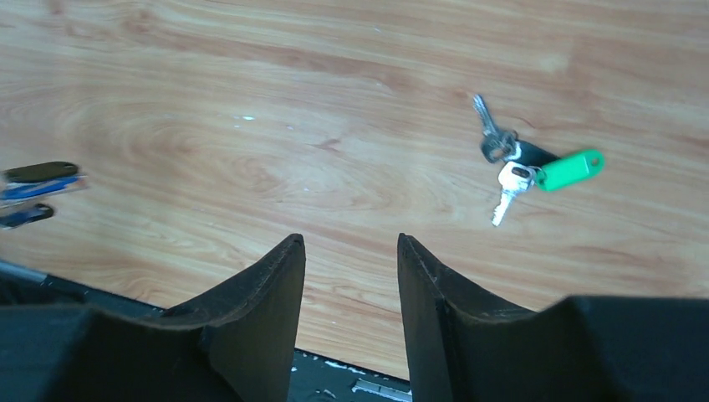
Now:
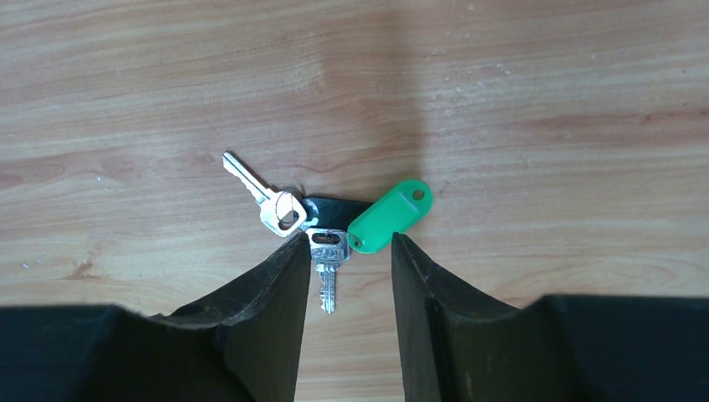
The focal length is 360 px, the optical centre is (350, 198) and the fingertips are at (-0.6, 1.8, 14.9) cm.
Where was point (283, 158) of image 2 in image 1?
[514, 111]
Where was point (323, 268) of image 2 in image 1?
[507, 193]
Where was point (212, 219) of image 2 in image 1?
[444, 135]
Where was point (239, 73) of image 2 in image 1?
[512, 48]
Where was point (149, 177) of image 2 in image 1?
[415, 94]
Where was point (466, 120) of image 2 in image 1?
[644, 123]
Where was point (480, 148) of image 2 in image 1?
[647, 144]
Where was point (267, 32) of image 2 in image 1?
[543, 29]
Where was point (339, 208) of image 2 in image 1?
[536, 155]
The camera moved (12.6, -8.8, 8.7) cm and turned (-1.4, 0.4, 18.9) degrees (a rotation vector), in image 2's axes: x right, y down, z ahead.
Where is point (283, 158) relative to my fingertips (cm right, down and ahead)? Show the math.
Same point in image 1: (514, 111)
Lens distortion: small
Corrected for the turn = (514, 111) rotated by (1.4, -0.4, -18.9) degrees = (474, 54)
Disparity in x = 474 − 283 = 191 px
Pixels from centre = 474 − 350 = 124 px
Depth = (focal length × move right − pixels from centre × move ahead) ÷ disparity = (360 × 12.6 − 124 × 8.7) ÷ 191 = (4536 − 1078.8) ÷ 191 = 3457.2 ÷ 191 = 18.1 cm
Right of the camera = (x − centre x) × depth ÷ focal length = (283 − 350) × 18.1 ÷ 360 = -3.4 cm
Down from the camera = (y − centre y) × depth ÷ focal length = (158 − 198) × 18.1 ÷ 360 = -2.0 cm
Offset = (right, down, depth) − fingertips = (-3.4, -2.0, 18.1) − (-0.6, 1.8, 14.9) = (-2.8, -3.8, 3.2) cm
Between the fingers? no
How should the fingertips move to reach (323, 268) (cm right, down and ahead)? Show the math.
Same point in image 1: (507, 193)
Lens distortion: small
Corrected for the turn = (507, 193) rotated by (1.4, -0.4, -18.9) degrees = (493, 134)
Disparity in x = 493 − 323 = 170 px
Pixels from centre = 493 − 350 = 143 px
Depth = (focal length × move right − pixels from centre × move ahead) ÷ disparity = (360 × 12.6 − 143 × 8.7) ÷ 170 = (4536 − 1244.1) ÷ 170 = 3291.9 ÷ 170 = 19.4 cm
Right of the camera = (x − centre x) × depth ÷ focal length = (323 − 350) × 19.4 ÷ 360 = -1.5 cm
Down from the camera = (y − centre y) × depth ÷ focal length = (268 − 198) × 19.4 ÷ 360 = 3.8 cm
Offset = (right, down, depth) − fingertips = (-1.5, 3.8, 19.4) − (-0.6, 1.8, 14.9) = (-0.9, 2.0, 4.5) cm
Between the fingers? no
